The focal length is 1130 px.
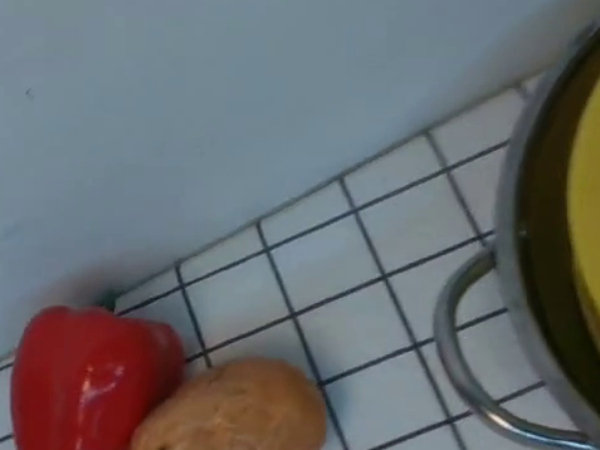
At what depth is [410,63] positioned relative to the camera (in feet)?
1.672

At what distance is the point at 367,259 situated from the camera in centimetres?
56.2

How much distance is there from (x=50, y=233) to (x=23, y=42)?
116 mm

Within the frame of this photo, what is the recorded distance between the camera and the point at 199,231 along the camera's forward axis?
1.776 ft

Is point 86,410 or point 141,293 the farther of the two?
point 141,293

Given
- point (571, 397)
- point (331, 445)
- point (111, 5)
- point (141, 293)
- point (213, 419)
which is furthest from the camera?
point (141, 293)

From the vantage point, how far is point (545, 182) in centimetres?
49.2

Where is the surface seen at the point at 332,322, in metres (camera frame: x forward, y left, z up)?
(0.554, -0.015, -0.047)

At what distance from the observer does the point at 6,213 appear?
464mm

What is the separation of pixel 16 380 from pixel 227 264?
0.122 metres

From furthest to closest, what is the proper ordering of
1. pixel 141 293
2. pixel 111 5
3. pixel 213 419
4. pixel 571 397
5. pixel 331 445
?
pixel 141 293 > pixel 331 445 > pixel 213 419 > pixel 571 397 > pixel 111 5

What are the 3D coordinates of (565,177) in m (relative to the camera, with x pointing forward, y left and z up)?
(0.486, -0.105, 0.019)

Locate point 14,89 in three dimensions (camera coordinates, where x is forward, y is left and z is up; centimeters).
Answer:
(41.2, 10.5, 5.1)

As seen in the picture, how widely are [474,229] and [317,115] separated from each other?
0.101 m

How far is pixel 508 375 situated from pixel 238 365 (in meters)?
0.119

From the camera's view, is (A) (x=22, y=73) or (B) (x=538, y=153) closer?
(A) (x=22, y=73)

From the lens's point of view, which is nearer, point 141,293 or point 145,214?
point 145,214

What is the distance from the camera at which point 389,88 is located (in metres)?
0.516

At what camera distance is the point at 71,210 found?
48.4 cm

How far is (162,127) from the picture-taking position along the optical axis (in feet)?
1.534

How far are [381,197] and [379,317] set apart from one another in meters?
0.062

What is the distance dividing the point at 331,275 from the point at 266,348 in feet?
0.157

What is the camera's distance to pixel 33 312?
0.537 meters
